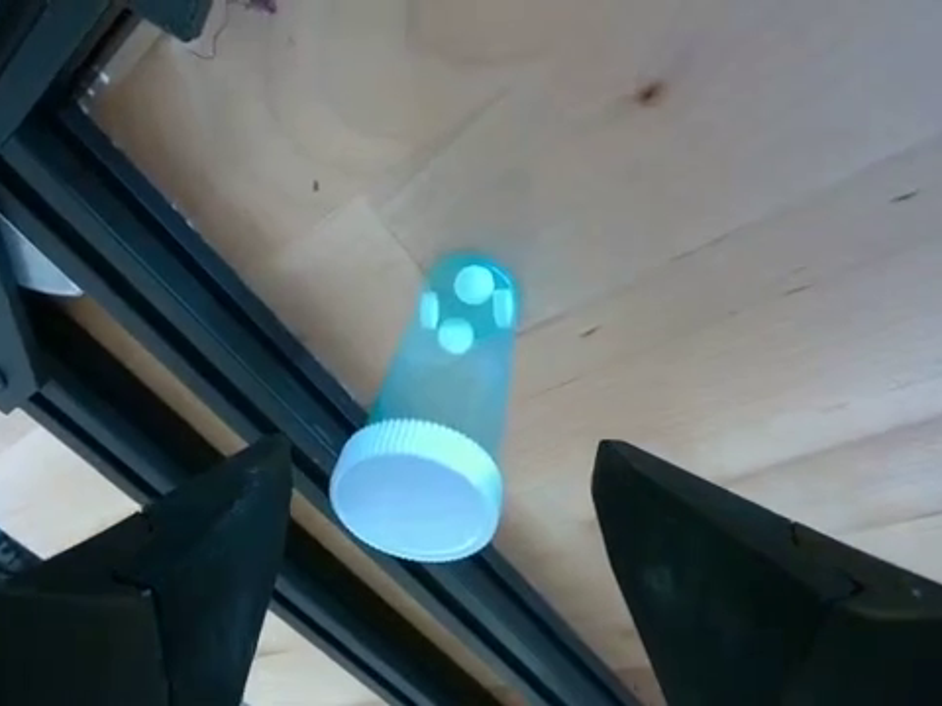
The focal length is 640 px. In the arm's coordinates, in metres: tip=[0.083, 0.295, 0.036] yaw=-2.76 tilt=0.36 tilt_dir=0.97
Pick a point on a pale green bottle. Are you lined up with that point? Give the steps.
Pale green bottle: at (432, 420)
Spot straight below the gripper: (446, 470)
Gap right in the image ≈ -0.001 m
Gap up in the image ≈ 0.017 m
Image right, in the arm's axes = (cos(yaw), sin(yaw)) = (cos(-2.76), sin(-2.76)) = (-0.928, -0.372)
Image up, in the arm's axes = (-sin(yaw), cos(yaw)) = (0.372, -0.928)
Move = gap right × image right + gap up × image up = -0.001 × (-0.928, -0.372) + 0.017 × (0.372, -0.928) = (0.007, -0.015) m
Goal = tip + move = (0.083, 0.295) + (0.007, -0.015) = (0.090, 0.280) m
Length of the move = √(0.007² + (-0.015)²) = 0.017 m
Lined up (within 0.02 m)? 0.017 < 0.02, so yes
